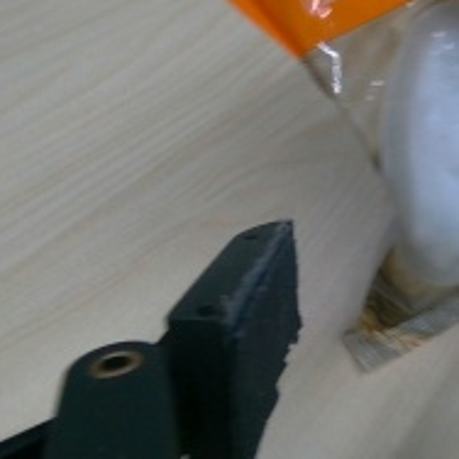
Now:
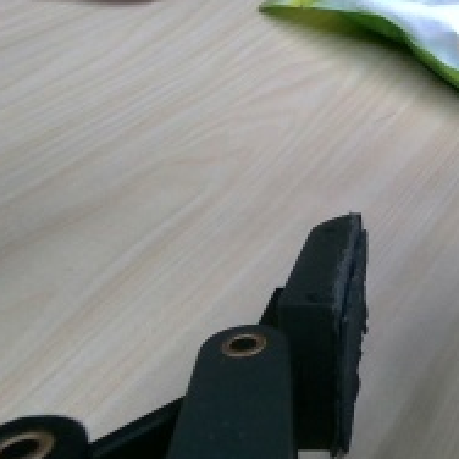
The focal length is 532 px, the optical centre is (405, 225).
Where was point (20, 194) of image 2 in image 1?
[11, 272]
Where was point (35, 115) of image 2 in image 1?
[33, 158]
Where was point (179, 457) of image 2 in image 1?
on the gripper
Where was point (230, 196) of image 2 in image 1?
hidden
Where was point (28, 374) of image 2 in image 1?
out of view
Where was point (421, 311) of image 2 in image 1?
out of view
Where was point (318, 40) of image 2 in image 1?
hidden
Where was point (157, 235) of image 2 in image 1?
hidden
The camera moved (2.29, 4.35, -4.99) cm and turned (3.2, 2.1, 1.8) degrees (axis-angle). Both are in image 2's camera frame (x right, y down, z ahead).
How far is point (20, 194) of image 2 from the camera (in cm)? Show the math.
Same point in image 1: (11, 272)
Lens distortion: too large to triangulate
Estimated depth: about 22.4 cm
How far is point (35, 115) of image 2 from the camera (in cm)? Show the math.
Same point in image 1: (33, 158)
Lens distortion: too large to triangulate
Estimated depth: about 26.0 cm
